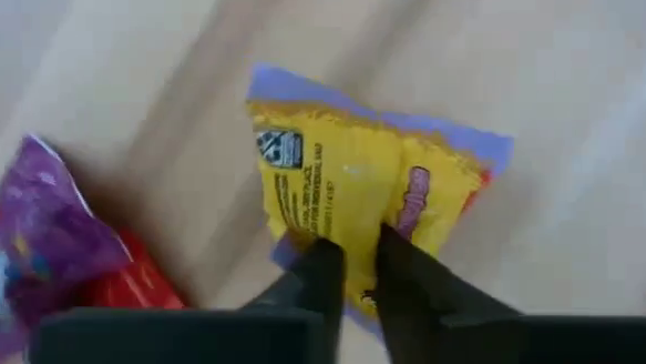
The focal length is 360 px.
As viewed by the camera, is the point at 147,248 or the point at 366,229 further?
the point at 147,248

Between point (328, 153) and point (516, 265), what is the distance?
0.091 meters

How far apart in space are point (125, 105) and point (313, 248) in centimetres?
11.2

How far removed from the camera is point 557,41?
0.410ft

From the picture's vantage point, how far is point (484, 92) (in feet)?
0.426

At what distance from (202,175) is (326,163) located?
7.5cm

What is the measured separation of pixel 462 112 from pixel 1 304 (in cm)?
19.3

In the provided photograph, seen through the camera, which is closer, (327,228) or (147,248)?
(327,228)

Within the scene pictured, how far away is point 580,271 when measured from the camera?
130 mm

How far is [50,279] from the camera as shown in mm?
141

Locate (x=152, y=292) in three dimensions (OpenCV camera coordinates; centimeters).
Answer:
(-6.9, 4.4, 14.4)

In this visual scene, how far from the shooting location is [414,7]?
0.430ft

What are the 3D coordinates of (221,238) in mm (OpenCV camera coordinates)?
(-42, 23, 149)

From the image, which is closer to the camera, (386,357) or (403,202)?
(403,202)

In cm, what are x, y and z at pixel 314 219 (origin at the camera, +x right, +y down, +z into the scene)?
(-0.2, 1.0, 9.4)

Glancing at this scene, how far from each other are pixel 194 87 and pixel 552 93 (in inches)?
5.35

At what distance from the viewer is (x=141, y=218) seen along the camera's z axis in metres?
0.153

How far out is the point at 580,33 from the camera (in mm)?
124

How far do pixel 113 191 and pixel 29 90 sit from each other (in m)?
0.058

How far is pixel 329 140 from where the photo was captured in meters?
0.092

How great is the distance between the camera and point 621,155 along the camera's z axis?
4.91 inches
